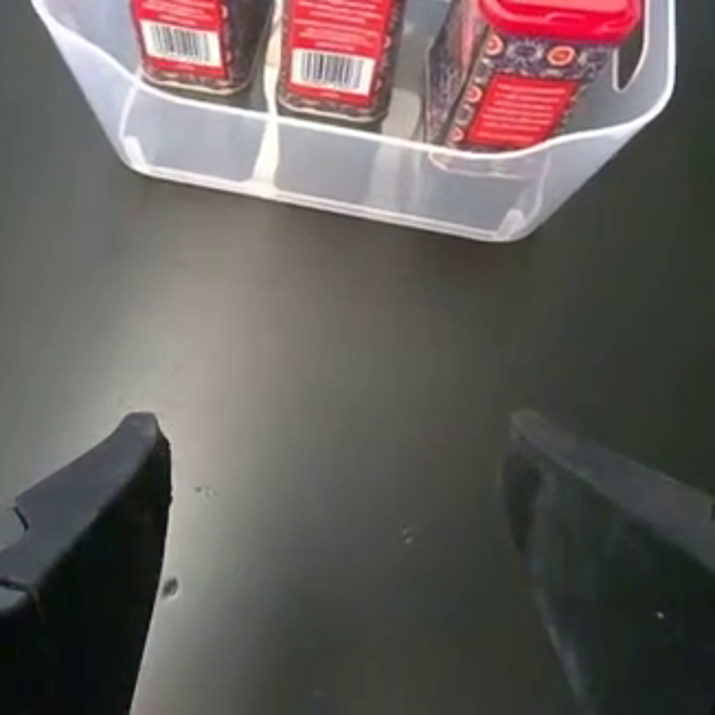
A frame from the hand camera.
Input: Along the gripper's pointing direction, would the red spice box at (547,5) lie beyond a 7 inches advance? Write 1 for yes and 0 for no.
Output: 0
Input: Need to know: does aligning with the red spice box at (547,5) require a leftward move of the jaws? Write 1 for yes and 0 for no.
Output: 0
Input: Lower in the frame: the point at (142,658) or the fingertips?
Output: the point at (142,658)
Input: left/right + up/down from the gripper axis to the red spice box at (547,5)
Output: right: 2.8 inches / up: 2.9 inches
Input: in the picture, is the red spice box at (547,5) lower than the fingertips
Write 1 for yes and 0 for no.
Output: 0
